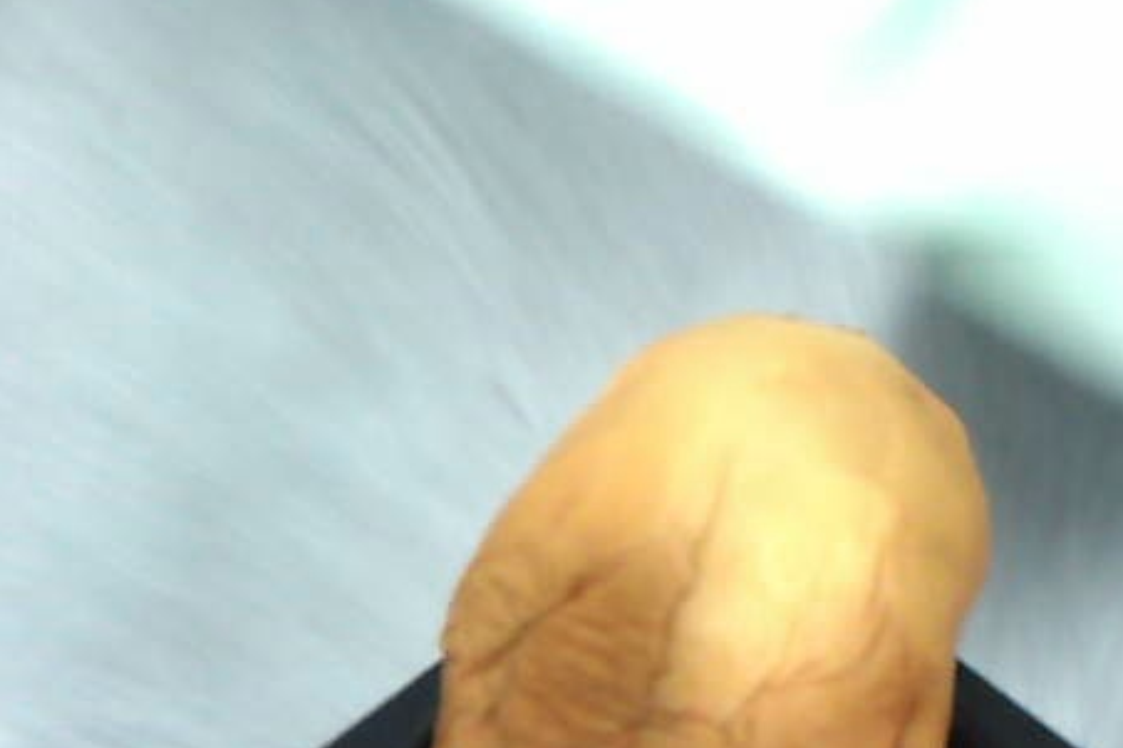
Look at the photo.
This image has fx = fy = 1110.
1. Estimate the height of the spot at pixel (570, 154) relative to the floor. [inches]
0.0 inches
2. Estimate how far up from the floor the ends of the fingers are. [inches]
3.7 inches
